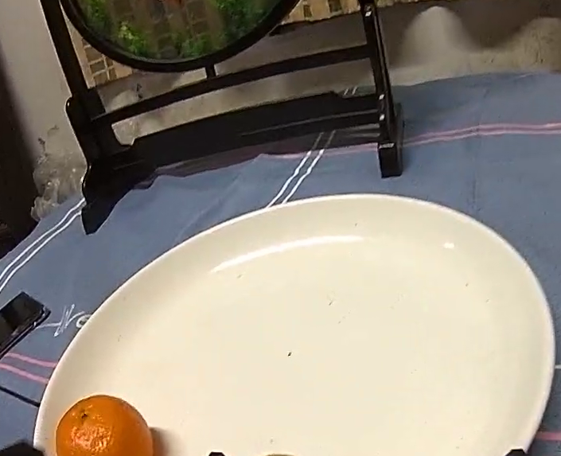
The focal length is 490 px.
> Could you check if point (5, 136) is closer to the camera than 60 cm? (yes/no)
No.
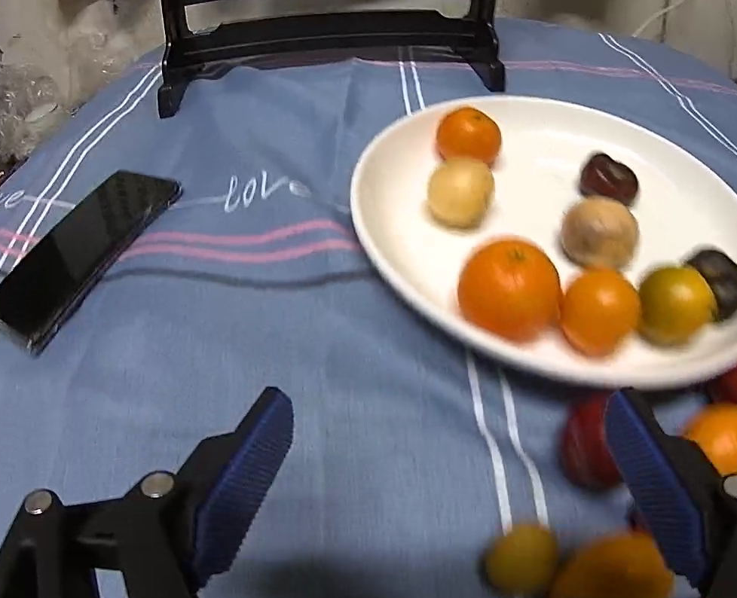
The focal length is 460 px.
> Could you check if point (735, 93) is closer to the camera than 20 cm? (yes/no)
No.
